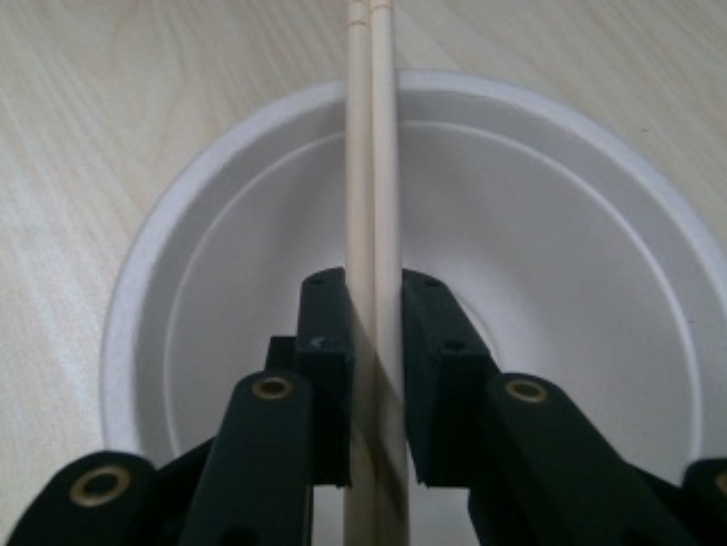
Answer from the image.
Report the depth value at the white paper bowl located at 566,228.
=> I'd estimate 13.1cm.
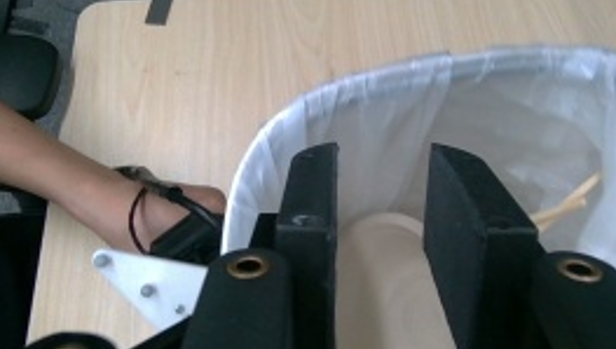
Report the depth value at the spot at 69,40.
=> I'd estimate 132.1cm.
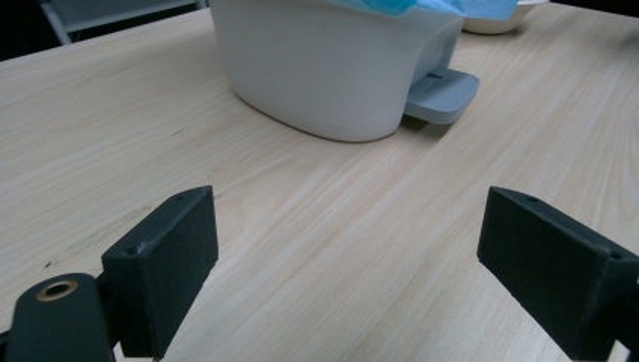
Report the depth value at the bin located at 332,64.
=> I'd estimate 20.5cm.
